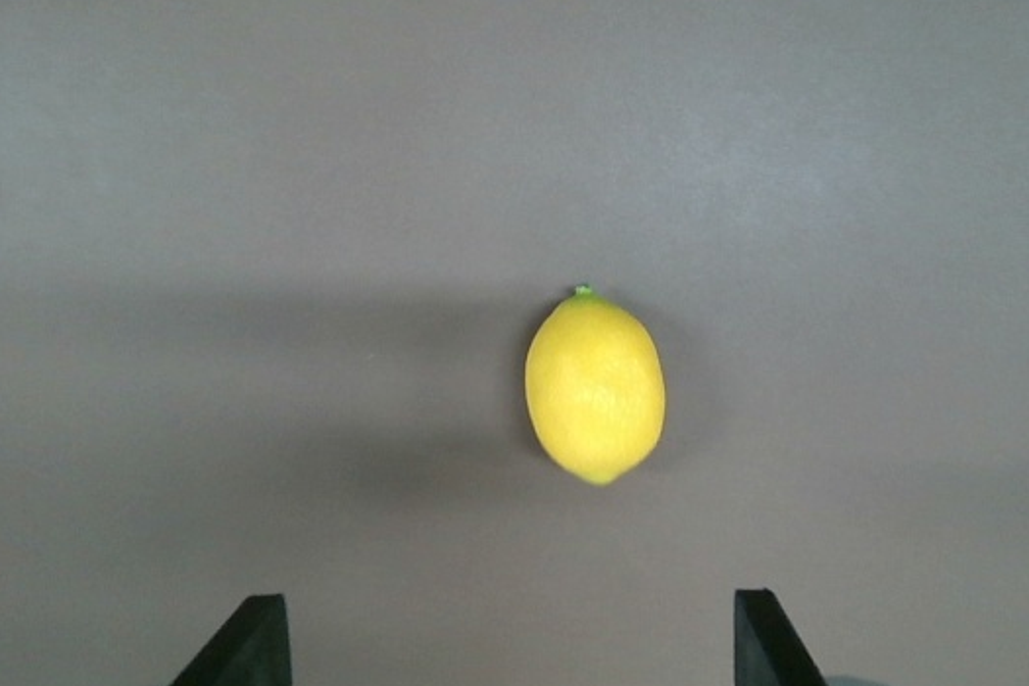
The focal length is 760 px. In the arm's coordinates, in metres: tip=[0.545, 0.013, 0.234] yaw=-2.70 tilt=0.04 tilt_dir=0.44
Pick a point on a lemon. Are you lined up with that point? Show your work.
Lemon: pixel (594, 392)
Spot straight below the gripper: (553, 408)
Gap right in the image ≈ 0.019 m
Gap up in the image ≈ 0.008 m
Image right, in the arm's axes = (cos(yaw), sin(yaw)) = (cos(-2.70), sin(-2.70)) = (-0.904, -0.427)
Image up, in the arm's axes = (-sin(yaw), cos(yaw)) = (0.427, -0.904)
Move = gap right × image right + gap up × image up = 0.019 × (-0.904, -0.427) + 0.008 × (0.427, -0.904) = (-0.014, -0.015) m
New position = tip + move = (0.545, 0.013) + (-0.014, -0.015) = (0.531, -0.002) m
Distance to move = √((-0.014)² + (-0.015)²) = 0.021 m
Lined up (within 0.02 m)? 0.021 ≥ 0.02, so no
